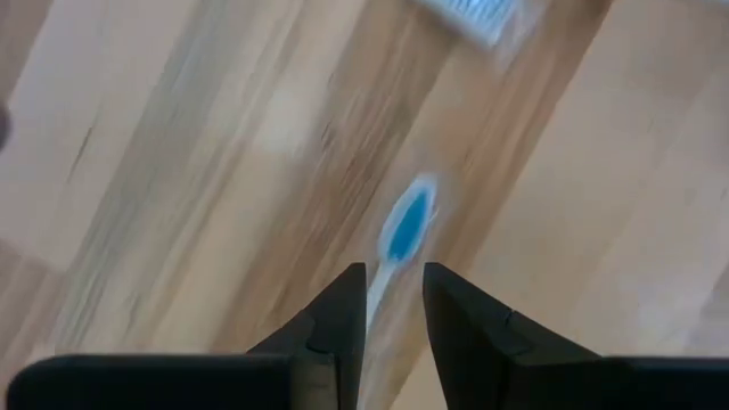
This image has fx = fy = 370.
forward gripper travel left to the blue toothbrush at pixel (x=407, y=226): 1.1 inches
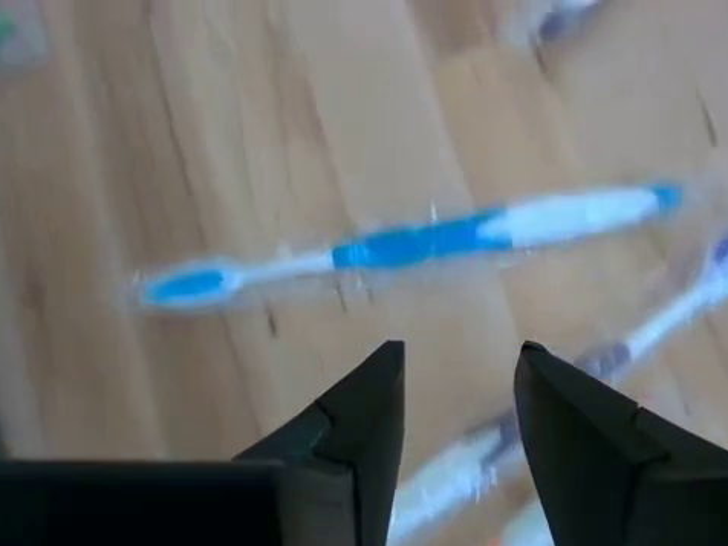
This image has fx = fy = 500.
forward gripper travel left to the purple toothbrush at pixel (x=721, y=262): 2.0 inches
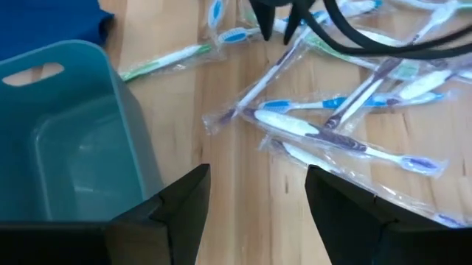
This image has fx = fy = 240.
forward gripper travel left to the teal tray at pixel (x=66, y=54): 4.2 inches
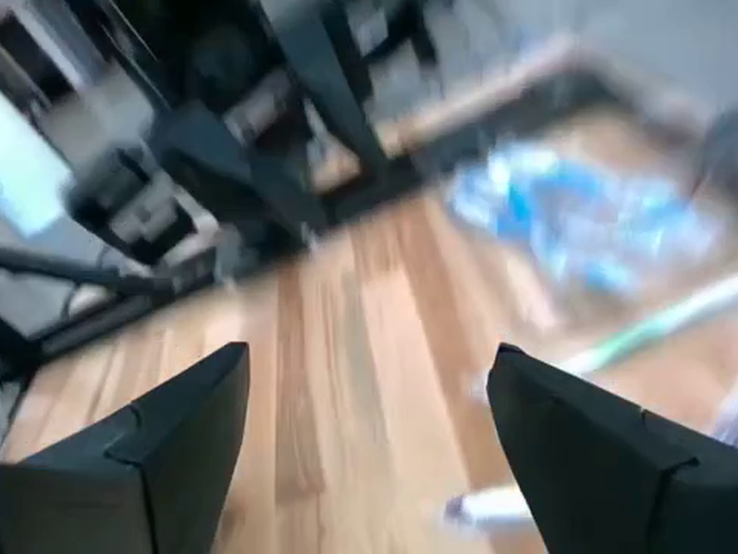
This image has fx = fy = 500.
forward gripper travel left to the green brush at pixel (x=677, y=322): 6.7 inches
